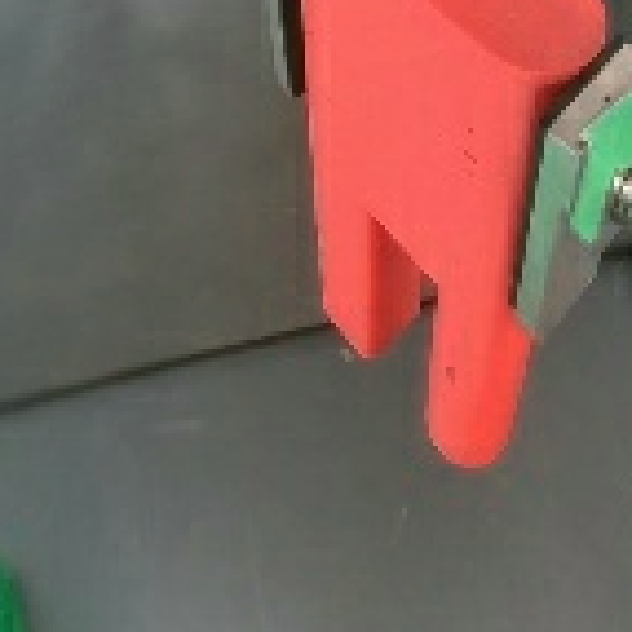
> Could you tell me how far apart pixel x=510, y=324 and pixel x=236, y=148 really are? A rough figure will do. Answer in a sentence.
It comes to 24cm.
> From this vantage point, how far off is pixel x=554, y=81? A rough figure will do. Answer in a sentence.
The depth is 10cm.
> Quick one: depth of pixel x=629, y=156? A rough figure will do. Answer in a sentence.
It's about 10cm away.
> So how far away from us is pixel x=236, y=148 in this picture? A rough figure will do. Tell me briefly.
36cm.
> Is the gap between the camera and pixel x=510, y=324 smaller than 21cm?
yes
